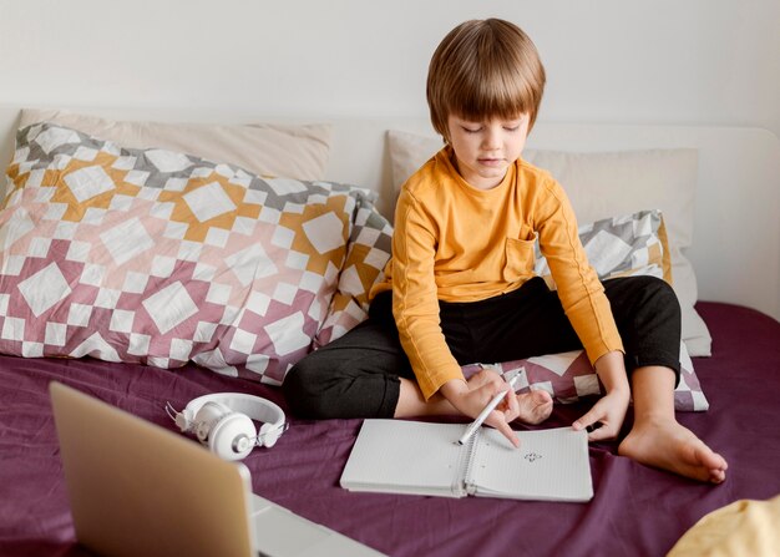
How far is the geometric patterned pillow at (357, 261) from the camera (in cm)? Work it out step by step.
Edges: (363, 190), (321, 346)
Physical size ≈ 31.2 cm
Size in the image = sqrt((363 - 321)^2 + (346 - 190)^2) = 162 px
Focal length ≈ 890 px
Distance from the camera = focal length * physical size / size in the image = 890 * 31.2 / 162 = 171.4 cm
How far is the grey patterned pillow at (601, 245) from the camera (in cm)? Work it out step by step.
Edges: (536, 252), (669, 246)
Physical size ≈ 26.0 cm
Size in the image = sqrt((669 - 536)^2 + (252 - 246)^2) = 133 px
Distance from the camera = focal length * physical size / size in the image = 890 * 26.0 / 133 = 174.0 cm
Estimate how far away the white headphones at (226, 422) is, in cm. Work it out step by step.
Edges: (168, 416), (285, 416)
Physical size ≈ 17.8 cm
Size in the image = 285 - 168 = 117 px
Distance from the camera = focal length * physical size / size in the image = 890 * 17.8 / 117 = 135.4 cm
